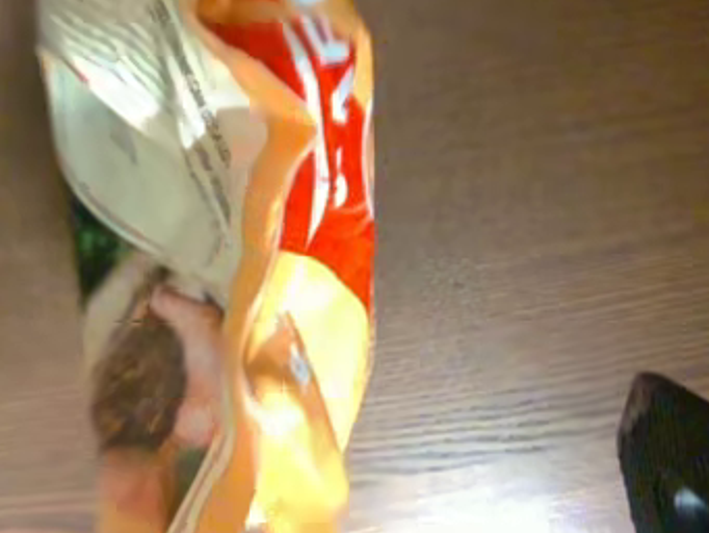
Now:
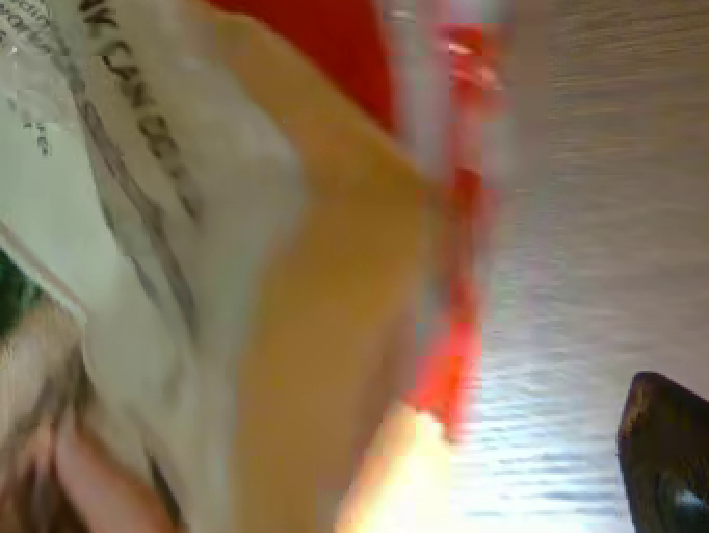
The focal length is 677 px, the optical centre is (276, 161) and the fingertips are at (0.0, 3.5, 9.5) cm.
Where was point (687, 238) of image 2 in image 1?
[552, 237]
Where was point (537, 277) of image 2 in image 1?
[450, 272]
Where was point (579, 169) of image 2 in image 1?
[468, 194]
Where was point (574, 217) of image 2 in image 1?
[469, 228]
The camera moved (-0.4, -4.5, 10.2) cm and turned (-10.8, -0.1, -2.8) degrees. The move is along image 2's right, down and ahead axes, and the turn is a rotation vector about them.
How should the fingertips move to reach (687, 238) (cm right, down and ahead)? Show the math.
In image 1: (552, 237)
Lens distortion: small
Without the rotation = (552, 237) rotated by (10.8, 0.1, 2.8) degrees = (551, 122)
Parallax in x = 551 - 687 = -136 px
Pixels from centre = 551 - 276 = 275 px
Depth = (focal length × move right - pixels from centre × move ahead) / parallax = (677 × (-0.4) - 275 × 10.2) / (-136) = (-270.8 - 2805) / (-136) = -3075.8 / (-136) = 22.6 cm
Right of the camera = (x - centre x) × depth / focal length = (687 - 276) × 22.6 / 677 = 13.7 cm
Down from the camera = (y - centre y) × depth / focal length = (238 - 161) × 22.6 / 677 = 2.6 cm
From the fingertips = (right, down, depth) - fingertips = (13.7, 2.6, 22.6) - (0.0, 3.5, 9.5) = (13.7, -0.9, 13.1) cm
If I closed now, would that point be between the fingertips? no
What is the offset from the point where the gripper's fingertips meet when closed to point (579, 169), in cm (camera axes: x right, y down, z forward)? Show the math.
In image 1: (468, 194)
Lens distortion: small
Without the rotation = (468, 194) rotated by (10.8, 0.1, 2.8) degrees = (472, 75)
Parallax in x = 472 - 579 = -107 px
Pixels from centre = 472 - 276 = 196 px
Depth = (focal length × move right - pixels from centre × move ahead) / parallax = (677 × (-0.4) - 196 × 10.2) / (-107) = (-270.8 - 1999.2) / (-107) = -2270 / (-107) = 21.2 cm
Right of the camera = (x - centre x) × depth / focal length = (579 - 276) × 21.2 / 677 = 9.5 cm
Down from the camera = (y - centre y) × depth / focal length = (169 - 161) × 21.2 / 677 = 0.3 cm
From the fingertips = (right, down, depth) - fingertips = (9.5, 0.3, 21.2) - (0.0, 3.5, 9.5) = (9.5, -3.2, 11.7) cm
If I closed now, would that point be between the fingertips? no
